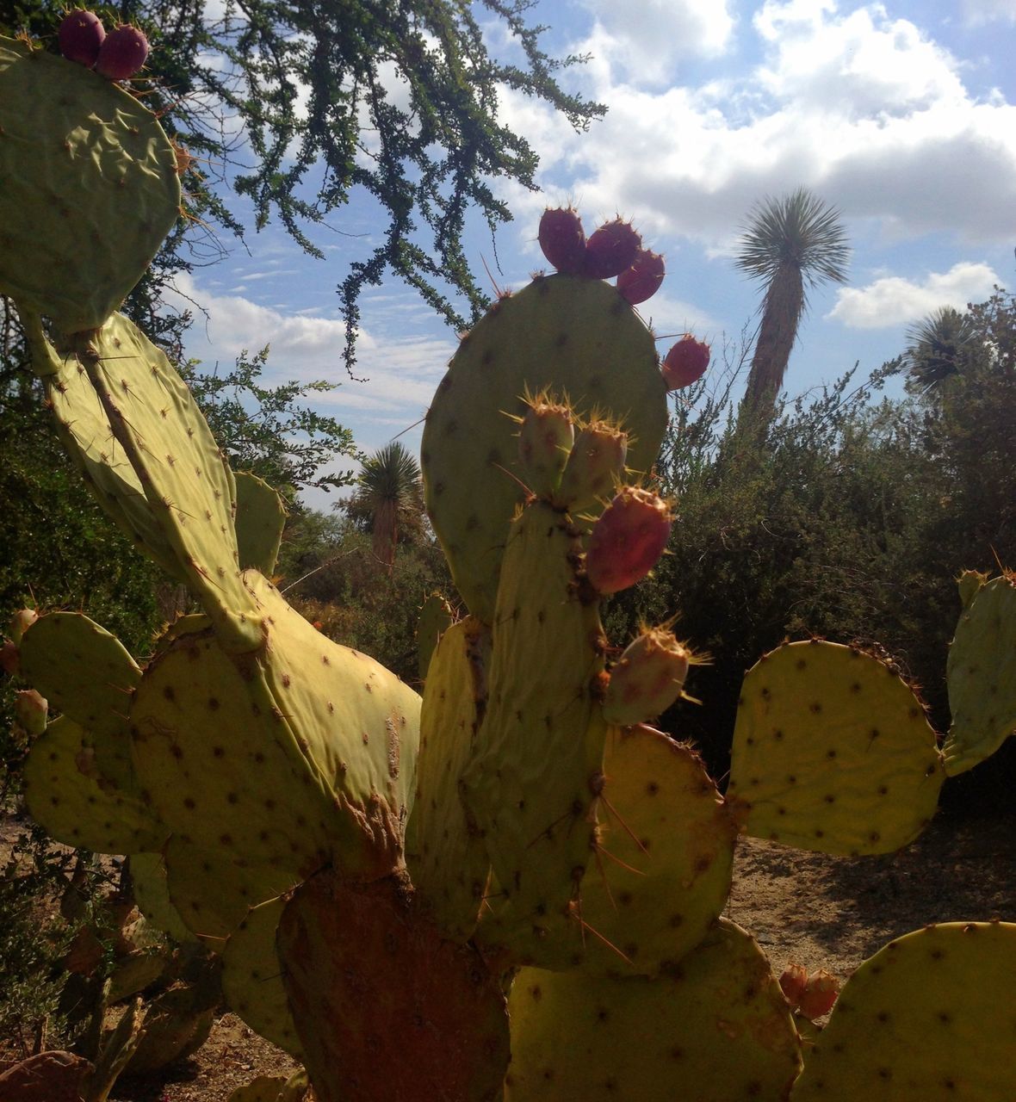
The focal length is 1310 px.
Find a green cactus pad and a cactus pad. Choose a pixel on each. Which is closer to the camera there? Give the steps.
Green cactus pad: at (538, 743), depth ~ 81.9 cm
Cactus pad: at (494, 394), depth ~ 107.1 cm
Compare the depths: 81.9 < 107.1
Answer: green cactus pad
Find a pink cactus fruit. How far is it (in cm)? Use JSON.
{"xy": [627, 539], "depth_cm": 76.3}
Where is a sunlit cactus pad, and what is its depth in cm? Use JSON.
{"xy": [833, 752], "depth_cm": 112.7}
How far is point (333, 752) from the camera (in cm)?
101.9
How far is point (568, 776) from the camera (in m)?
0.809
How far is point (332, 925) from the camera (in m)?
0.955
